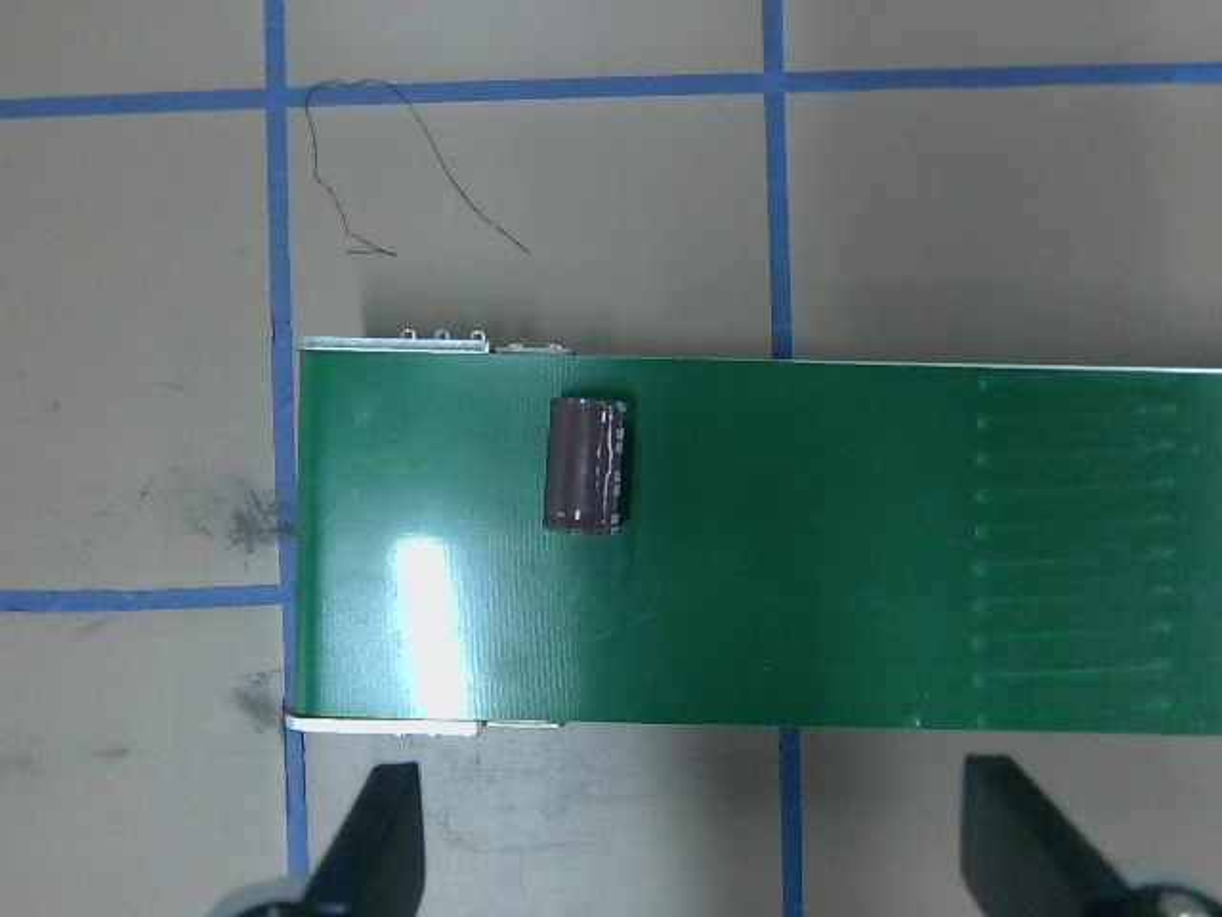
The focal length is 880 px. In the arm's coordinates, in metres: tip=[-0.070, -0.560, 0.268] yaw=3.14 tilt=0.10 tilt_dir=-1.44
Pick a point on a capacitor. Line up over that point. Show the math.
Capacitor: pixel (587, 425)
Where the gripper would land: (653, 598)
Gap right in the image ≈ -0.026 m
Gap up in the image ≈ 0.072 m
Image right, in the arm's axes = (cos(yaw), sin(yaw)) = (cos(3.14), sin(3.14)) = (-1.000, 0.002)
Image up, in the arm's axes = (-sin(yaw), cos(yaw)) = (-0.002, -1.000)
Move = gap right · image right + gap up · image up = -0.026 · (-1.000, 0.002) + 0.072 · (-0.002, -1.000) = (0.026, -0.072) m
Target = tip + move = (-0.070, -0.560) + (0.026, -0.072) = (-0.044, -0.632) m
Length of the move = √(0.026² + (-0.072)²) = 0.077 m
Lined up before the move (within 0.02 m)? 0.077 ≥ 0.02, so no
